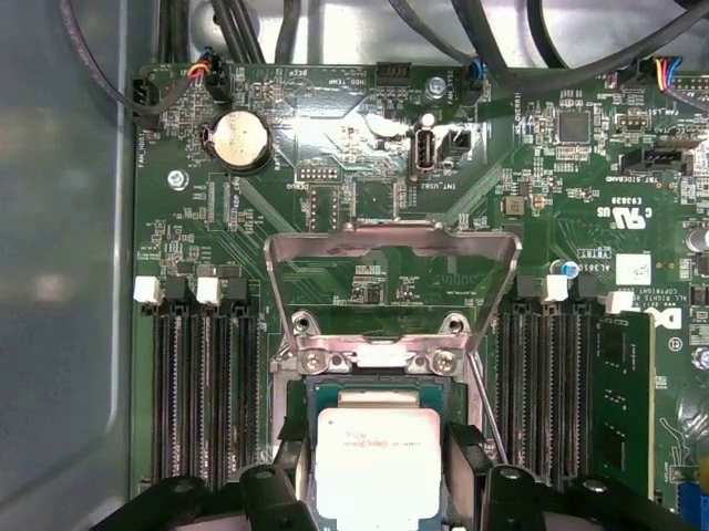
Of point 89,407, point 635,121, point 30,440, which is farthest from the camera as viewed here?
point 635,121

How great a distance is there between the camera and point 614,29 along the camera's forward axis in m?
0.178

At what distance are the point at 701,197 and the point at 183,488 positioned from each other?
0.197 meters

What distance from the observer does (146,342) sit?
0.521ft

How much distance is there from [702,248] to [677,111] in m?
0.052

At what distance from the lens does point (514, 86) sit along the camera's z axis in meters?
0.148

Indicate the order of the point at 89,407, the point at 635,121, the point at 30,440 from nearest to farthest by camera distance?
the point at 30,440, the point at 89,407, the point at 635,121

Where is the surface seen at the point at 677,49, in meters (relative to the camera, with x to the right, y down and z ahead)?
(0.131, -0.090, 0.175)

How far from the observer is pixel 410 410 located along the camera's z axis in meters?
0.152

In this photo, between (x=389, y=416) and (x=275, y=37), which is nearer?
(x=389, y=416)

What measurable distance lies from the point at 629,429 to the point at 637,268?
0.060m

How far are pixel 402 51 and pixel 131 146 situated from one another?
112 millimetres

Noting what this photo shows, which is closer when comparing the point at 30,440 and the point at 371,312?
the point at 30,440

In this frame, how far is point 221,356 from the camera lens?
0.159 metres

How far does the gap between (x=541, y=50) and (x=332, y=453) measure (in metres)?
0.170

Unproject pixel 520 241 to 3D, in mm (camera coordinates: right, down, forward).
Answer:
(61, -11, 161)

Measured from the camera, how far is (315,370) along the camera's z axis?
0.155 metres

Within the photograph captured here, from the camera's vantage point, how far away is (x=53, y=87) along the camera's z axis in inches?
4.77

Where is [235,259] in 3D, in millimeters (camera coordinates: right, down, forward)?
(-43, -5, 162)

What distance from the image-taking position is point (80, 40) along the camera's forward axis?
0.124 meters

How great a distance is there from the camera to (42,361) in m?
0.119

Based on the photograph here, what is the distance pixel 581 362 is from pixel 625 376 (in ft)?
0.063
